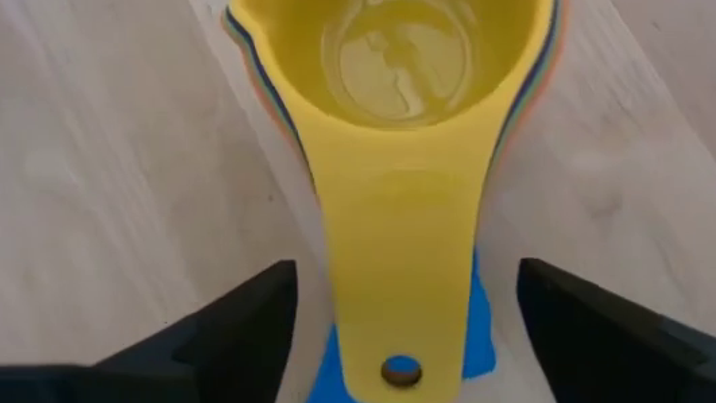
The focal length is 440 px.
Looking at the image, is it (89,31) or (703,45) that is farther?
(89,31)

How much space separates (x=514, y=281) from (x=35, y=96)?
0.676 feet

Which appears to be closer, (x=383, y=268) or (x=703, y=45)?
(x=383, y=268)

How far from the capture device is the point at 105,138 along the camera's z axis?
178 millimetres

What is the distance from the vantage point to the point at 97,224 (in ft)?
0.572

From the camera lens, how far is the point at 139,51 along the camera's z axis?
0.589ft

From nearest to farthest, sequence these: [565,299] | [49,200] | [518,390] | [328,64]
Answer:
1. [565,299]
2. [328,64]
3. [518,390]
4. [49,200]

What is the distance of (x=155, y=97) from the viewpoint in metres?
0.177

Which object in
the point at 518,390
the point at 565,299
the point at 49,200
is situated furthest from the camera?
the point at 49,200

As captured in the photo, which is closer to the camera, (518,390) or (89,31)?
(518,390)

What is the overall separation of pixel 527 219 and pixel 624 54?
70 mm

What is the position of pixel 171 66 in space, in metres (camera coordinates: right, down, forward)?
(-0.075, -0.055, 0.177)

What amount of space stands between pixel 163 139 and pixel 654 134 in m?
0.184

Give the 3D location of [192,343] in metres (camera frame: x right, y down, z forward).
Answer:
(-0.025, 0.021, 0.065)

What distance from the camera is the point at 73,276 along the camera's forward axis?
173 millimetres

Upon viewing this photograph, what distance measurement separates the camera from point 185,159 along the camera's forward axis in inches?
6.79

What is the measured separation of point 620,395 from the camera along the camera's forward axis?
69 millimetres

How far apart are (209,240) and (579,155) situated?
5.53 inches

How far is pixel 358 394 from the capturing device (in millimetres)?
107

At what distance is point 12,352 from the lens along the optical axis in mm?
173

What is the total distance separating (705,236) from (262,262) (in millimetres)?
157

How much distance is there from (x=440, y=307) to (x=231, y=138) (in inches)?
4.33

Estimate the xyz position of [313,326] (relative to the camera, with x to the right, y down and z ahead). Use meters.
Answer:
(-0.016, 0.046, 0.160)
